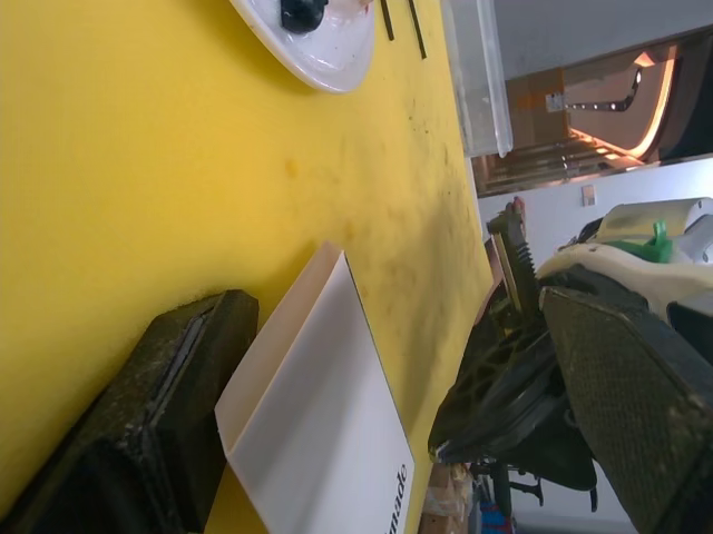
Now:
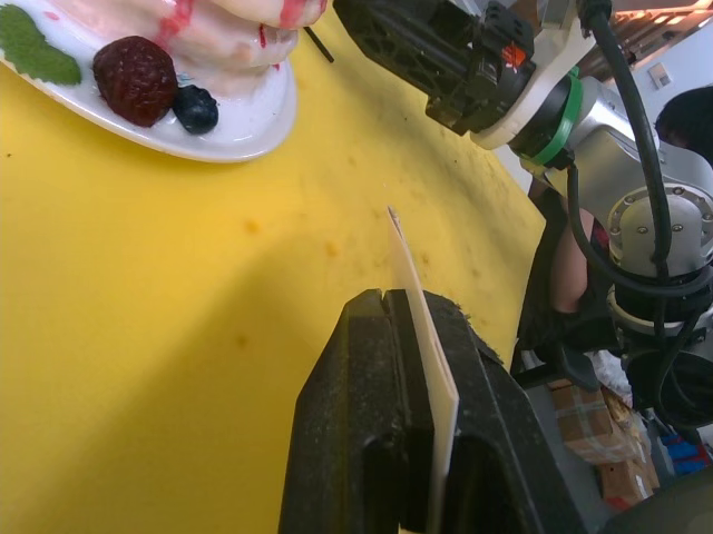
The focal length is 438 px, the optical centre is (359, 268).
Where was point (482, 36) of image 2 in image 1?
moved
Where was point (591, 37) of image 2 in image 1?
moved
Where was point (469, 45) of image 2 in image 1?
moved
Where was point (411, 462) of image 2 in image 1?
on the gripper
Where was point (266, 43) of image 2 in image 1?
out of view
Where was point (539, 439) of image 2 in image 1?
on the gripper
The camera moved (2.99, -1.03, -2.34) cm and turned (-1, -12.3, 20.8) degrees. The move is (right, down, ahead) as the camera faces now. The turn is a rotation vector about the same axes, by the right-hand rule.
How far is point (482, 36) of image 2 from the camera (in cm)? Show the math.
Same point in image 1: it moved, so can't triangulate
Depth by eye ~ 19.0 cm
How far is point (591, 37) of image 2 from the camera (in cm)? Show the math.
Same point in image 1: it moved, so can't triangulate
Depth by eye ~ 18.3 cm
